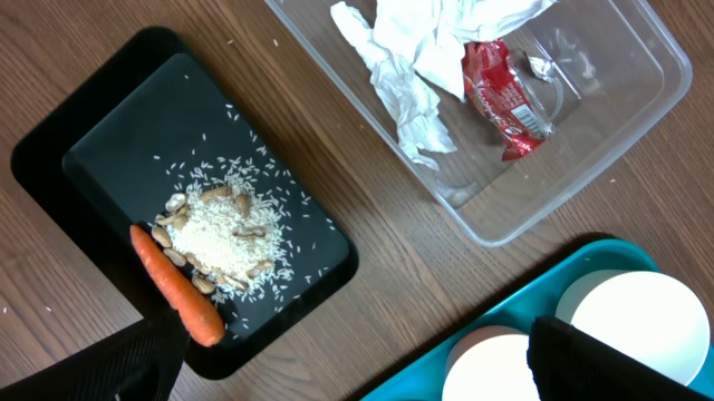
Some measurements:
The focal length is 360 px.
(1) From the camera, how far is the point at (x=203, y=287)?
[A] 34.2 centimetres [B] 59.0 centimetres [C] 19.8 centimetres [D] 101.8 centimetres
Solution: A
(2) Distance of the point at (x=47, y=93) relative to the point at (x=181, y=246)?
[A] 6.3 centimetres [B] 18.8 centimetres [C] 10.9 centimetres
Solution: B
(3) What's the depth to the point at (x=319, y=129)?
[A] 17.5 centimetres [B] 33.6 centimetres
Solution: B
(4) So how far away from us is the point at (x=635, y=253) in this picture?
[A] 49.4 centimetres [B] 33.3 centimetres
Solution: B
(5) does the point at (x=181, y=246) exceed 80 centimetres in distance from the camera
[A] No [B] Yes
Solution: A
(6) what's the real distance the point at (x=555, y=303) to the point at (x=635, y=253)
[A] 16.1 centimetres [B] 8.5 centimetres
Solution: B
